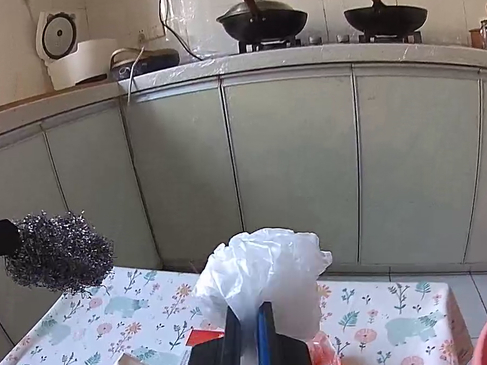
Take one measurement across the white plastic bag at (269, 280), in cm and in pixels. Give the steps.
Physical size ~ 4.5 cm
Endpoints: (203, 270), (317, 288)
Size in the image = sqrt((317 - 203)**2 + (288 - 270)**2) = 115 px
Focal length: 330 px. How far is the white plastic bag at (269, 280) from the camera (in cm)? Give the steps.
Distance = focal length * physical size / size in the image = 330 * 4.5 / 115 = 12.9 cm
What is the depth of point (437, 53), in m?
0.719
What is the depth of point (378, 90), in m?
0.832
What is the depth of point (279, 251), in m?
0.130
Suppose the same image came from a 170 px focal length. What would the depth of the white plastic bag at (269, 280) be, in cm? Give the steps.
Distance = focal length * physical size / size in the image = 170 * 4.5 / 115 = 6.7 cm
